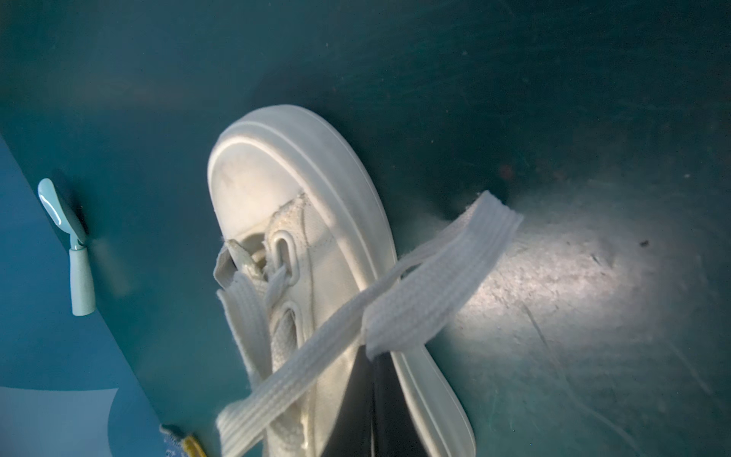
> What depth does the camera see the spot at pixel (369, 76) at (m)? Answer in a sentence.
In this image, the depth of the spot at pixel (369, 76) is roughly 0.132m.
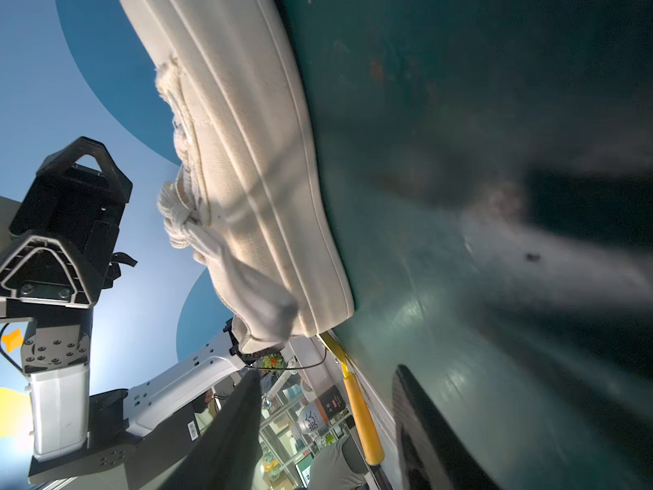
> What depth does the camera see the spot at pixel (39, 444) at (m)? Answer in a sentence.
In this image, the depth of the spot at pixel (39, 444) is roughly 0.368m.
